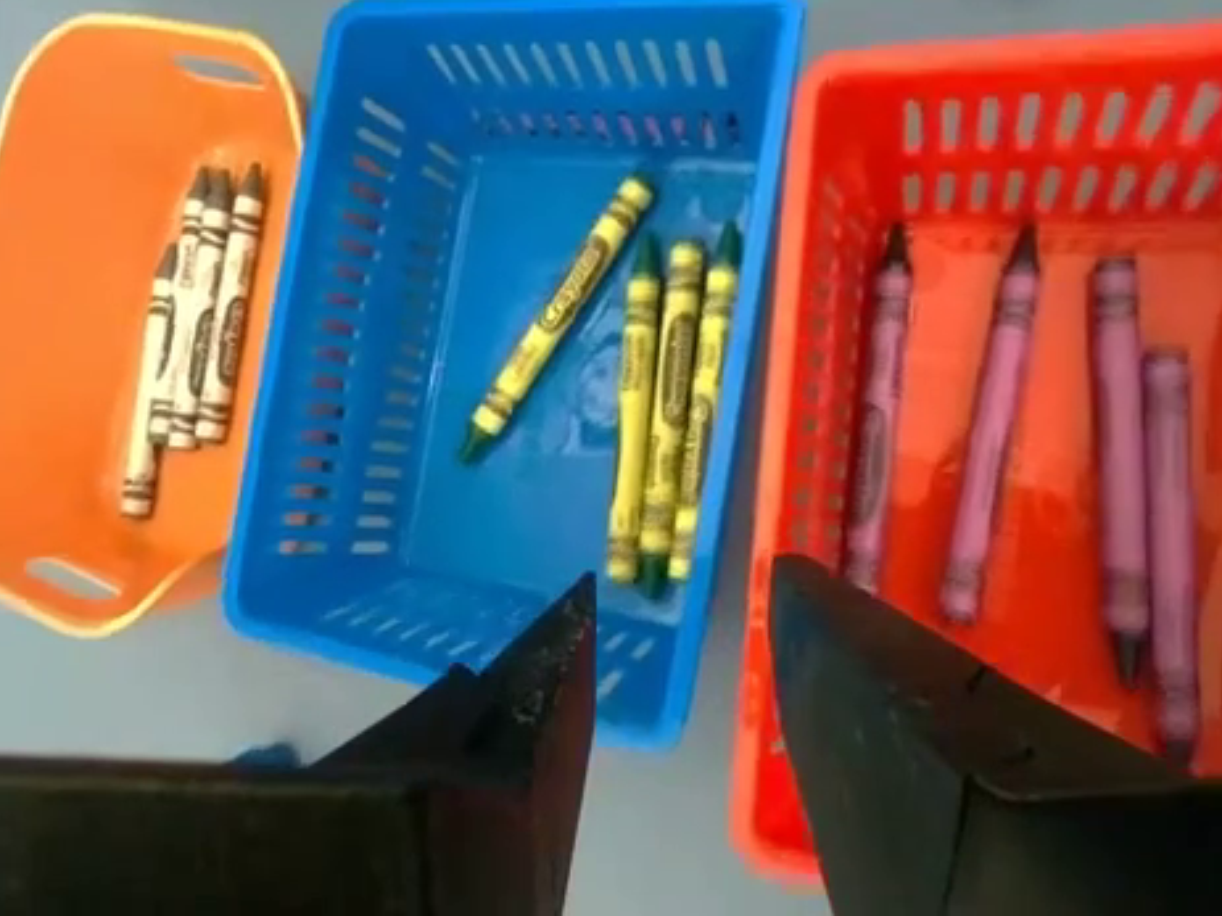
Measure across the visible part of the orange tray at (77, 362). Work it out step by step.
Physical span ≈ 15.9 cm
Opposite edges: (42, 624), (163, 20)
Span in the image = sqrt((163 - 42)^2 + (624 - 20)^2) = 616 px
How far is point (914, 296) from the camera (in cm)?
20.2
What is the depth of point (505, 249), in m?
0.243
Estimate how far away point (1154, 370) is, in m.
0.179
